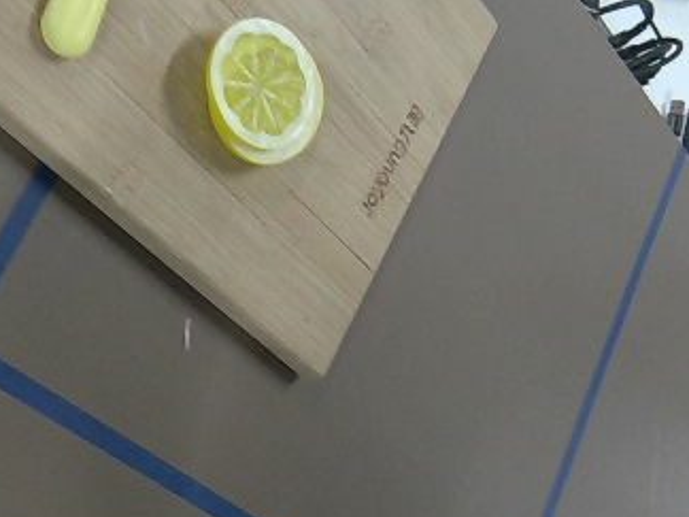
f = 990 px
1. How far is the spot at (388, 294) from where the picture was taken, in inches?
I'd estimate 21.4 in.
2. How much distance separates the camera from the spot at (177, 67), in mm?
Estimated at 432 mm.
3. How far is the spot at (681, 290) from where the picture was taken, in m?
Somewhere near 0.754 m.
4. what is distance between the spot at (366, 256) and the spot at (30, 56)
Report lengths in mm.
Around 201 mm.
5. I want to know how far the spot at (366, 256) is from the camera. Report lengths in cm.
Looks like 51.1 cm.
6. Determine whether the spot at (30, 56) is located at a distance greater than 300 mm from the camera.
Yes.
